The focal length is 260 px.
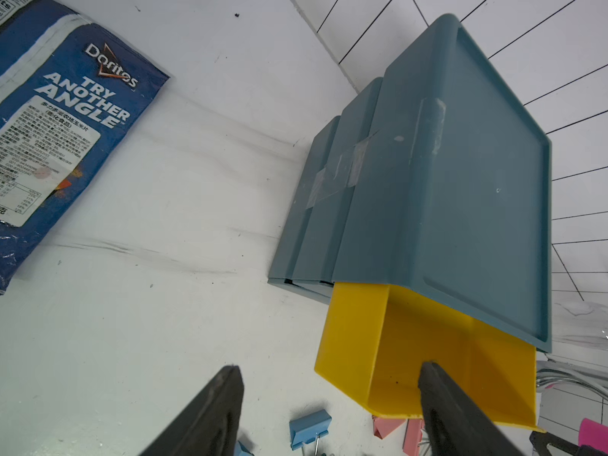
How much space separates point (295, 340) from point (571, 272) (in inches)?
22.04

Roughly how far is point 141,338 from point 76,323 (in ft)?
0.17

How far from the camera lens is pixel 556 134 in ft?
1.10

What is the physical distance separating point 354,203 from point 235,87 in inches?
9.71

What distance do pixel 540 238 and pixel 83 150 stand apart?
1.412 feet

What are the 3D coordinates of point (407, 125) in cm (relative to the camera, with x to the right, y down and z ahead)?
(7.4, -6.8, 17.7)

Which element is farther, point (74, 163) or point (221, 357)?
point (221, 357)

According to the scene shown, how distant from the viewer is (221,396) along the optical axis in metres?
0.08

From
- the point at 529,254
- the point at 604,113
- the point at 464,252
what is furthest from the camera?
the point at 604,113

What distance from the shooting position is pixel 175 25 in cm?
32.0

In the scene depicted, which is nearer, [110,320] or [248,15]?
[110,320]

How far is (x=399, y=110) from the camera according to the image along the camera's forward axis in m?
0.19

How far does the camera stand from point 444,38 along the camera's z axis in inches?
7.19

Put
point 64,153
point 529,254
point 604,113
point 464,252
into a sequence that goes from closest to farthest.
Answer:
1. point 464,252
2. point 529,254
3. point 64,153
4. point 604,113

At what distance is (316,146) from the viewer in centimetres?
34.9

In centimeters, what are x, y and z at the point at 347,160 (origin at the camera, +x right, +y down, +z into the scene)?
(4.2, -6.0, 24.0)

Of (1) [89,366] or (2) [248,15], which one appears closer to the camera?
(1) [89,366]

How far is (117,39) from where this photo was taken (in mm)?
276

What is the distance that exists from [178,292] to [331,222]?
0.598ft

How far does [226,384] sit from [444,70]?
0.705ft

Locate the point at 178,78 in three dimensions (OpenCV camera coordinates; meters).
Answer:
(-0.146, -0.164, 0.312)

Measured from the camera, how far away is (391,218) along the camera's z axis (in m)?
0.16

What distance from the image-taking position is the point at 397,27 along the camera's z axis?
364mm
